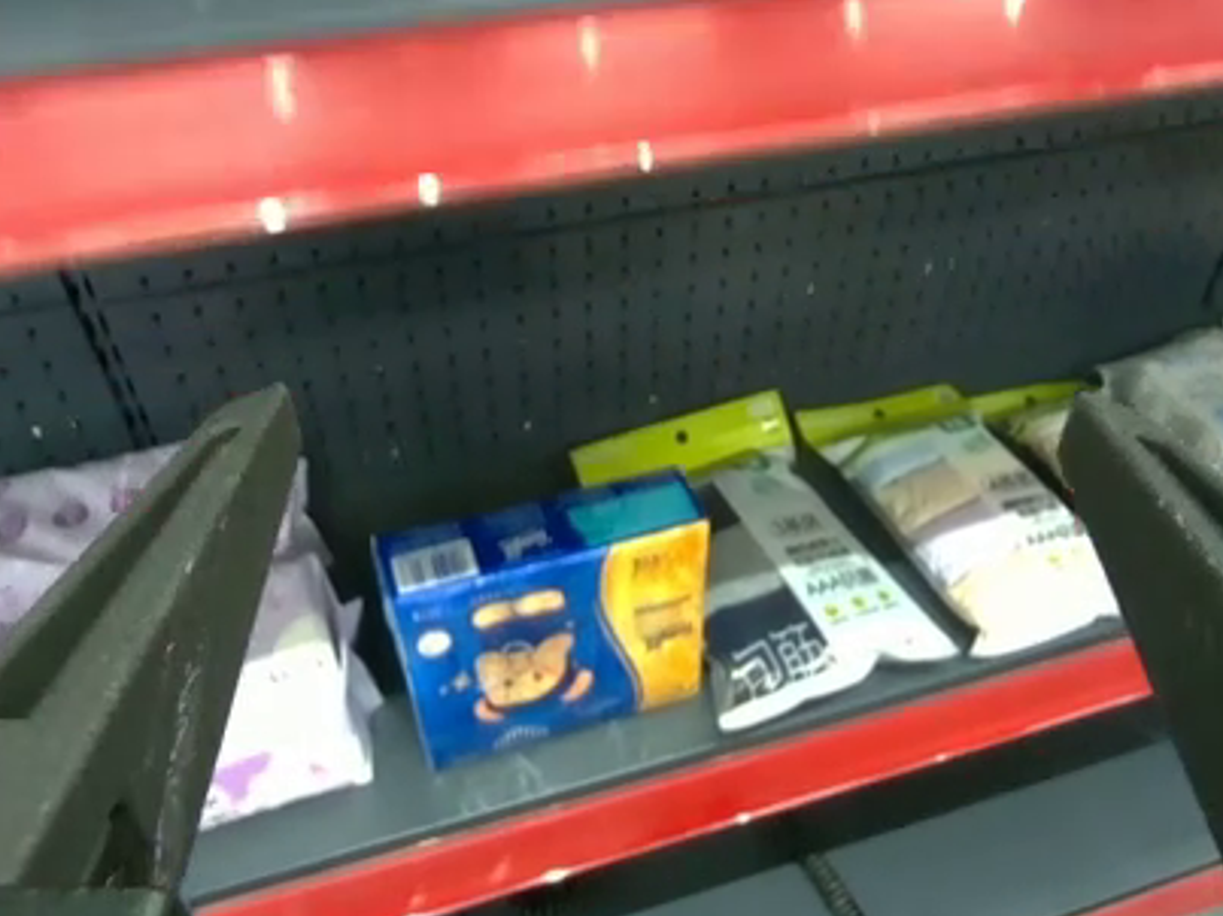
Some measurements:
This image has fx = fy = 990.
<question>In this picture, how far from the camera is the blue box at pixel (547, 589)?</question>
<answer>Roughly 0.479 meters from the viewpoint.</answer>
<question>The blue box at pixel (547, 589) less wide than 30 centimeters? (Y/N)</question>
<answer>Y</answer>
